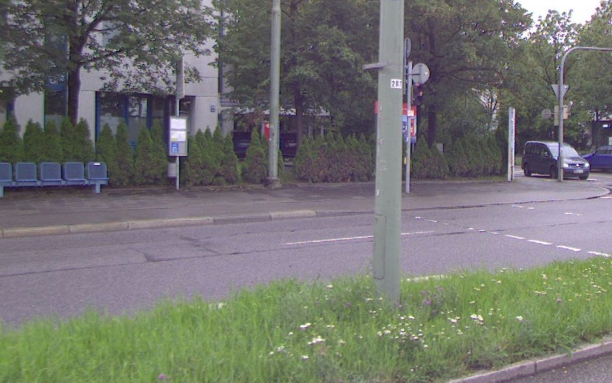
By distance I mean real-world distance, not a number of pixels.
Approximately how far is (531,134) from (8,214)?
57823 millimetres

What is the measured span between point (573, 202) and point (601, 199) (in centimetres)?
113

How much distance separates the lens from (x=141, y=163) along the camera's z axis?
1762 cm

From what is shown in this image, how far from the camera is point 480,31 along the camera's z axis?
2489cm

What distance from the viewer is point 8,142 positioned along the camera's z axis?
635 inches

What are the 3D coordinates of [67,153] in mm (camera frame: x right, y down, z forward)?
(-6034, -958, 16759)

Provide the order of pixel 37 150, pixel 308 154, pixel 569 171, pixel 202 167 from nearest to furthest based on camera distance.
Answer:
1. pixel 37 150
2. pixel 202 167
3. pixel 308 154
4. pixel 569 171

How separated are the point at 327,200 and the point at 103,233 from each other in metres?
6.03

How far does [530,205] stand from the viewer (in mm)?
15552

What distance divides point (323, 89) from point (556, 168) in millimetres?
11762

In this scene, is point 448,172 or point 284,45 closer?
point 284,45

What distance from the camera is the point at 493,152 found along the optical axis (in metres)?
24.4

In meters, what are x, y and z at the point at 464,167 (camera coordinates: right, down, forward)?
(6.00, -0.86, 23.62)

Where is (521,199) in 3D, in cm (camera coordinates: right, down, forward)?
(592, 22, 1709)

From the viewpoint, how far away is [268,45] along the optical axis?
18979 millimetres

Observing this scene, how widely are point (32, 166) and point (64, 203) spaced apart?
7.77 ft

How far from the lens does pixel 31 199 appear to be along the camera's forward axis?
15155 mm

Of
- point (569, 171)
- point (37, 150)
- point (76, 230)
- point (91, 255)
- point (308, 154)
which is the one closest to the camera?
point (91, 255)

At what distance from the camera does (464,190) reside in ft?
62.3

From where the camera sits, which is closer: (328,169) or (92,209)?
(92,209)

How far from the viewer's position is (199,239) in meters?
10.5

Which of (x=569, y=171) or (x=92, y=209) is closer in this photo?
(x=92, y=209)

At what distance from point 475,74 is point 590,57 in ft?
58.8
